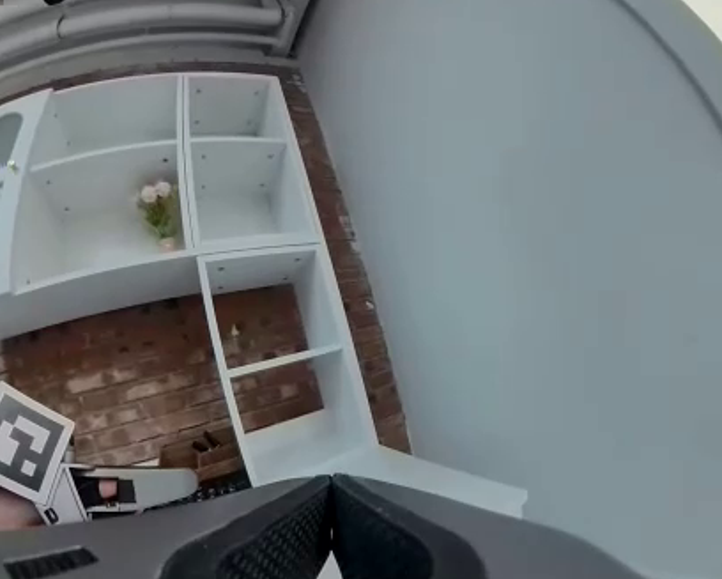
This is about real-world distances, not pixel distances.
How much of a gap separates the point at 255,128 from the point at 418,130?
0.598 meters

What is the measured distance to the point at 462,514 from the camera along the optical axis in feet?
0.196

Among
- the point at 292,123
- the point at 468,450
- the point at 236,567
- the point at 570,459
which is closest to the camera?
the point at 236,567

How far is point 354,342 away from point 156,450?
0.742 meters

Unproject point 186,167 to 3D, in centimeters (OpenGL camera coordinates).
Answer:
(-39.7, 30.6, -54.8)

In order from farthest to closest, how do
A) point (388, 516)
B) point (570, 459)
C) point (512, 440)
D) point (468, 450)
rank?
point (468, 450)
point (512, 440)
point (570, 459)
point (388, 516)

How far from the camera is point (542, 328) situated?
1.749 feet

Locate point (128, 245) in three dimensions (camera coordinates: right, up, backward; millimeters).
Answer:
(-655, 159, -615)

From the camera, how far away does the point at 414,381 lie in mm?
899

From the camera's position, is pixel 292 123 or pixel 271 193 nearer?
pixel 271 193

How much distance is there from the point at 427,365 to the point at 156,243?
0.916 metres

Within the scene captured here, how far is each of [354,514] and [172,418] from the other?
2.614ft

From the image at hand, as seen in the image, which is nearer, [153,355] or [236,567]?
[236,567]

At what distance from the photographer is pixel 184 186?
0.531 metres

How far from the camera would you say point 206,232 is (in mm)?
760

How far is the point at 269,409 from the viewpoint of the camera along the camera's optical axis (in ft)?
2.425

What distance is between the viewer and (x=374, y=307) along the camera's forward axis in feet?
3.437

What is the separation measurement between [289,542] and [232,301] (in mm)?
832

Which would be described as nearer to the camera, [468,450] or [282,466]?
[282,466]

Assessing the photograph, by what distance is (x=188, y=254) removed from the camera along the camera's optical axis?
49.0 centimetres

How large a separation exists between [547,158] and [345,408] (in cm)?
71.9

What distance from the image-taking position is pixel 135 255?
0.616m

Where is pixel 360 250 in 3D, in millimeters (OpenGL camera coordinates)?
(-3, 159, -1101)
